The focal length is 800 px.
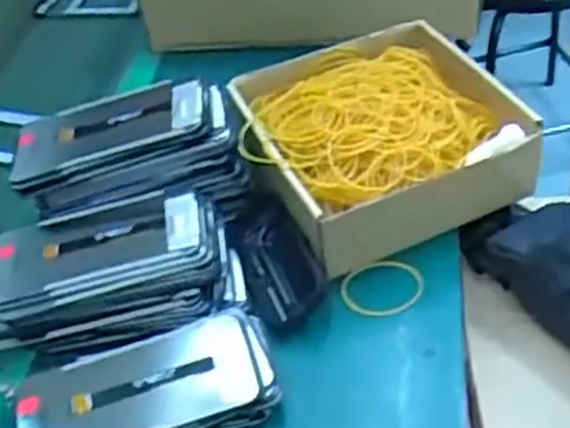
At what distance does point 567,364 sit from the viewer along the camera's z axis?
1.932 feet

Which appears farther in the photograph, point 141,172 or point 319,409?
point 141,172

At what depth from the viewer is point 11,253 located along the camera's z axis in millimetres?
595

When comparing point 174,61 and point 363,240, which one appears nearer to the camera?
point 363,240

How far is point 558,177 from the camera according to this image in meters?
1.902

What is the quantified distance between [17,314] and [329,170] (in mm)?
246

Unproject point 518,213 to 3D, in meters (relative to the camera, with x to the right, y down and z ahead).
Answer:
(0.189, -0.001, 0.648)

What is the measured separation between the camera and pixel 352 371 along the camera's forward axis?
0.538m

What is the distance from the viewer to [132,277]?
0.556 meters

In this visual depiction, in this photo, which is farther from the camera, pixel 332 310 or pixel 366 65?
pixel 366 65

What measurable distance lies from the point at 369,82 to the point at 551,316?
0.229 metres

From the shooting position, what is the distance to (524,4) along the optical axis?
4.902 feet

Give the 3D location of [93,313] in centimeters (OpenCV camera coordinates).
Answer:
(-13.5, 7.0, 56.3)

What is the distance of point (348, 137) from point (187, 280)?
16.0 centimetres

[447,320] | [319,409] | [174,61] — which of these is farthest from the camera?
[174,61]

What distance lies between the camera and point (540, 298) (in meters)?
0.587

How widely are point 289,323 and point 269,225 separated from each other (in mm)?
98

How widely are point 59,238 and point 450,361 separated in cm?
30.0

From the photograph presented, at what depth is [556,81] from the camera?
206.5 cm

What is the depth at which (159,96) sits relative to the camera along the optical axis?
0.618 metres

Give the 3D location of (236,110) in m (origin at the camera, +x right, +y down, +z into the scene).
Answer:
(-0.039, -0.083, 0.642)

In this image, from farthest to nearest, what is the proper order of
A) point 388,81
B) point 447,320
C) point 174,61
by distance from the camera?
point 174,61, point 388,81, point 447,320

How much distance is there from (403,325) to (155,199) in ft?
0.676
